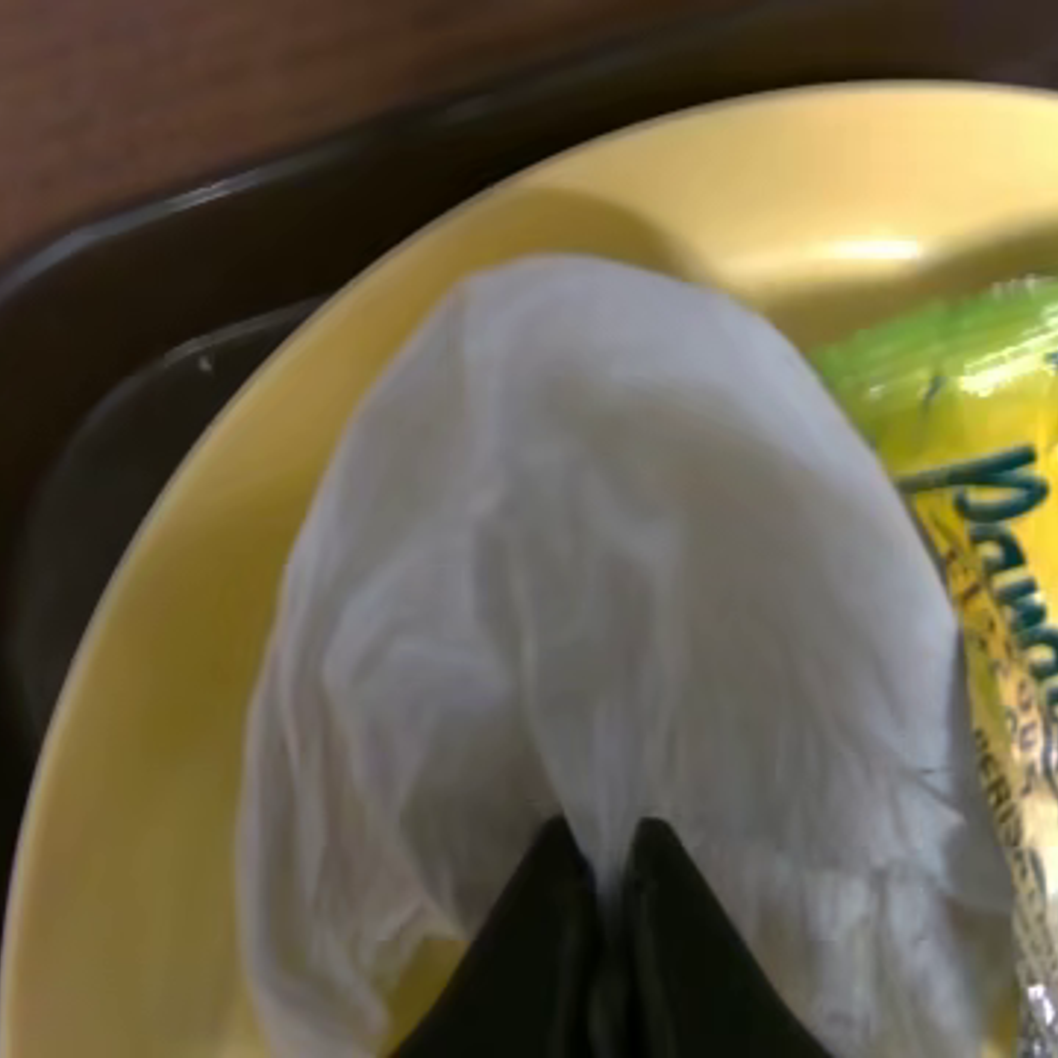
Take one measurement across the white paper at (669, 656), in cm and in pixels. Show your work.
Physical span ≈ 7.2 cm
Edges: (268, 656), (956, 656)
Span in pixels = 956 - 268 = 688 px
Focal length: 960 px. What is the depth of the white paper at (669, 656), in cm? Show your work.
Distance from the camera = focal length × physical span / span in pixels = 960 × 7.2 / 688 = 10.0 cm
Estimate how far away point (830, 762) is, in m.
0.097
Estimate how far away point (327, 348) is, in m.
0.099
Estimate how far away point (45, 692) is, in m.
0.116
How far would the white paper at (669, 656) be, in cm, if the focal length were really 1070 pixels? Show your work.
Distance from the camera = focal length × physical span / span in pixels = 1070 × 7.2 / 688 = 11.2 cm
